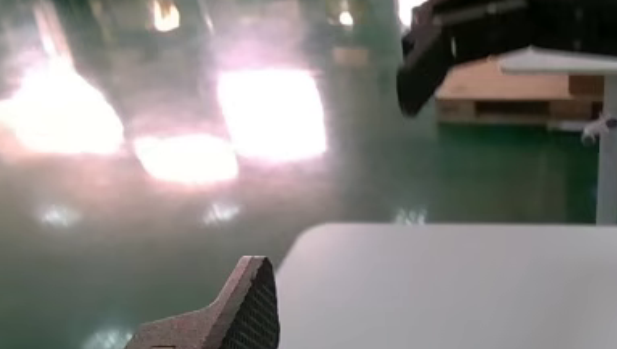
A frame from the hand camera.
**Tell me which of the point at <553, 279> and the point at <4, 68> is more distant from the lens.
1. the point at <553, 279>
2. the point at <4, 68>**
2

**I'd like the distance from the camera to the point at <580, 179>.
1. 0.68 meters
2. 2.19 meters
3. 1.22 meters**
2

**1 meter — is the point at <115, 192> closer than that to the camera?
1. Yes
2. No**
2

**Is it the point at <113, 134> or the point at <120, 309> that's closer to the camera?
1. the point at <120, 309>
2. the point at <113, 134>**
1

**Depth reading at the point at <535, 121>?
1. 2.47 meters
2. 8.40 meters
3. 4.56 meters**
1

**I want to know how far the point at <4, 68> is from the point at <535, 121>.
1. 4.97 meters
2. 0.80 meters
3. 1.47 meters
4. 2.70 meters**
4

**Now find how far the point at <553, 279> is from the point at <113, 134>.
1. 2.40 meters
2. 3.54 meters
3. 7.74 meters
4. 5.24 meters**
1

